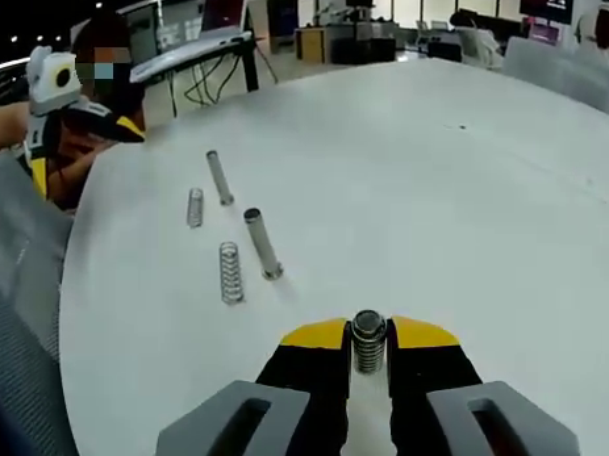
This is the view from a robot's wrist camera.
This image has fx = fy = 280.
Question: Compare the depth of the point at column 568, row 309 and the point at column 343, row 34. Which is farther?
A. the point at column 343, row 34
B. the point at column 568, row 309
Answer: A

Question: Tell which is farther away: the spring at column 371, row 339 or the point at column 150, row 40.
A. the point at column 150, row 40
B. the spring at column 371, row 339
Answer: A

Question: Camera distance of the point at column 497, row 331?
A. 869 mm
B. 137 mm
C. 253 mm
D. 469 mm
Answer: B

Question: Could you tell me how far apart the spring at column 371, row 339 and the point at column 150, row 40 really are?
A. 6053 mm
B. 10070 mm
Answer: A

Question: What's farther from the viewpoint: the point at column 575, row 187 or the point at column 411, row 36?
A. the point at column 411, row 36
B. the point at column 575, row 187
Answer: A

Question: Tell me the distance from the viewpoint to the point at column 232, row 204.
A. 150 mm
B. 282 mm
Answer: B

